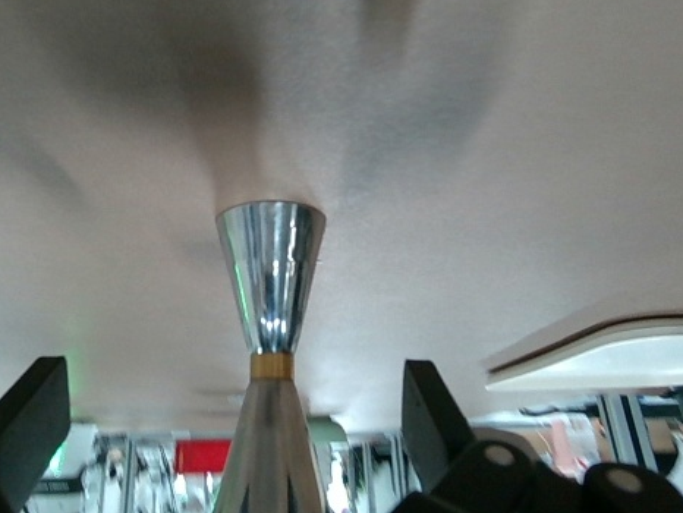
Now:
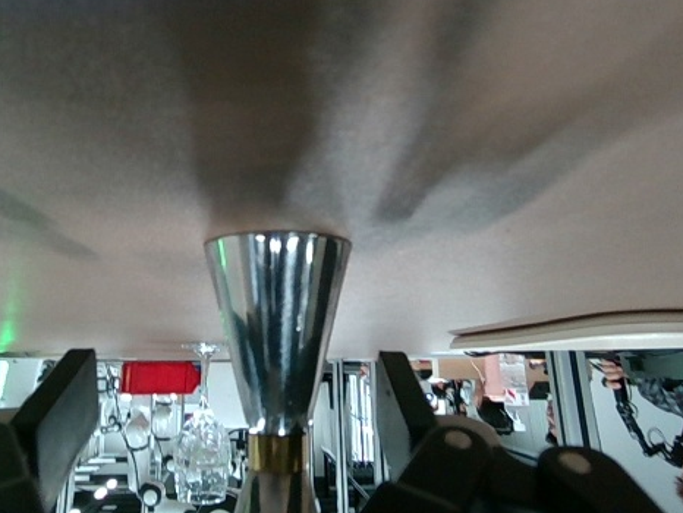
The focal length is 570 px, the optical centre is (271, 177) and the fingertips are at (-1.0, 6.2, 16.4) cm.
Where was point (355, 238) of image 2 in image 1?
[328, 211]
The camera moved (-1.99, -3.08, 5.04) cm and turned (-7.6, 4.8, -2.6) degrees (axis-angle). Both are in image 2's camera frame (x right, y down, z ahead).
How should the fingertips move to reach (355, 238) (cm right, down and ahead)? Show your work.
Match in image 1: (328, 211)
Lens distortion: small
Corrected for the turn = (328, 211) rotated by (7.6, -4.8, 2.6) degrees = (280, 137)
Shift in y = 137 - 238 = -101 px
Pixels from centre = 137 - 177 = -40 px
Depth = (focal length * move down - pixels from centre * move ahead) / shift = (570 * (-3.08) - (-40) * 5.04) / (-101) = (-1755.6 - (-201.6)) / (-101) = -1554 / (-101) = 15.4 cm
Right of the camera = (x - centre x) * depth / focal length = (355 - 271) * 15.4 / 570 = 2.3 cm
Down from the camera = (y - centre y) * depth / focal length = (238 - 177) * 15.4 / 570 = 1.6 cm
From the fingertips = (right, down, depth) - fingertips = (2.3, 1.6, 15.4) - (-1.0, 6.2, 16.4) = (3.3, -4.6, -1.0) cm
Between the fingers? no
